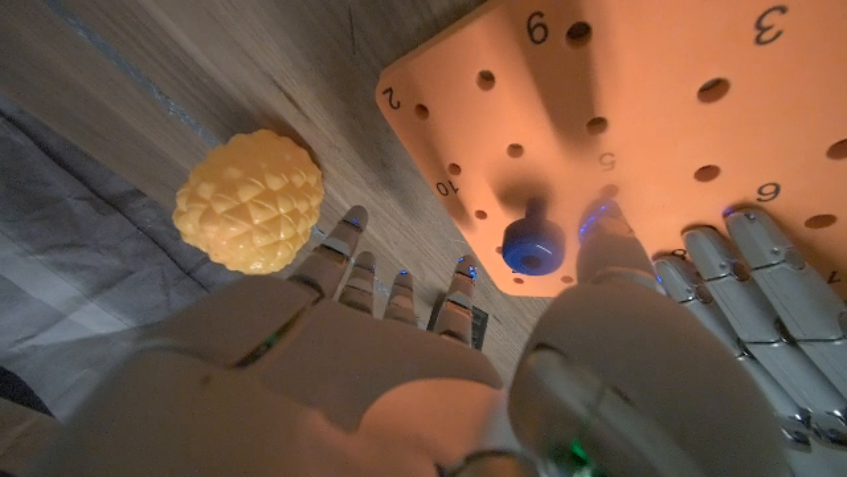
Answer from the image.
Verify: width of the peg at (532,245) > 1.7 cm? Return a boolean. True
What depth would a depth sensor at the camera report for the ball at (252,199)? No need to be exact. 18 cm.
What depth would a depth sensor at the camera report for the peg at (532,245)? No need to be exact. 15 cm.
